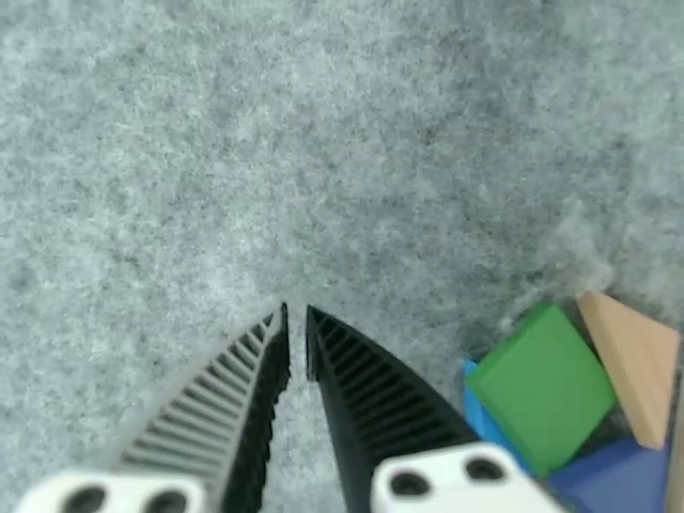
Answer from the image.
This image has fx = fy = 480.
### the camera and pixel <226, 399> less than 0.043 m apart? Yes or no?
No.

### What's the z-distance of pixel <255, 332> from the camera in m?
Pixel <255, 332> sits about 0.112 m away.

### What's the range from the camera to pixel <59, 381> in m?
I'd say 0.138 m.

### Depth to pixel <52, 226>, please. Answer in m.
0.132 m from the camera.

### Please determine how far apart pixel <255, 332> and pixel <226, 399> are. Answer in m.
They're about 0.023 m apart.

### Report the depth value at pixel <422, 81>. Answer in m.
The camera is 0.135 m from pixel <422, 81>.

### Work out how far pixel <648, 263> is from the camera's viewpoint. Answer in m.
About 0.141 m from the camera.

### depth from camera for pixel <315, 397>
Answer in m.
The camera is 0.141 m from pixel <315, 397>.

